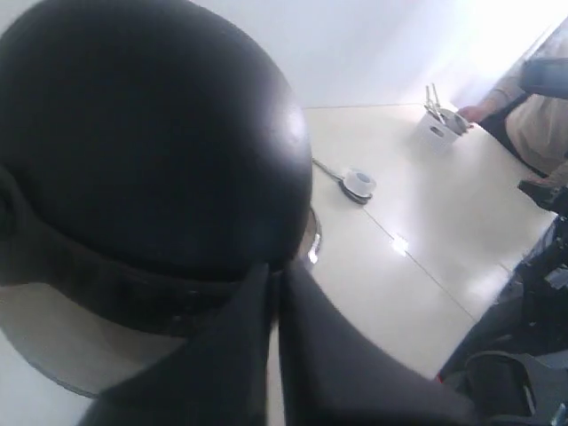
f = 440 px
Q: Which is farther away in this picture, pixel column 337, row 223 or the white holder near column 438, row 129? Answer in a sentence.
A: For pixel column 337, row 223 versus the white holder near column 438, row 129, the deeper object is the white holder near column 438, row 129.
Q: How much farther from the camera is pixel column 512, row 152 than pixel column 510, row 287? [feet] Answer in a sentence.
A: Pixel column 512, row 152 sits deeper in the scene than pixel column 510, row 287, by 2.0 ft.
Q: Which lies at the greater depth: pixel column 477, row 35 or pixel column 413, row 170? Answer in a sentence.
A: Of pixel column 477, row 35 and pixel column 413, row 170, the more distant from the viewpoint is pixel column 477, row 35.
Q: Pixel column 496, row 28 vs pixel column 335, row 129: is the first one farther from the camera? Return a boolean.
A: true
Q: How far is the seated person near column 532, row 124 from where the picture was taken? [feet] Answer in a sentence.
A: Measured from the camera, the seated person near column 532, row 124 is 5.0 ft away.
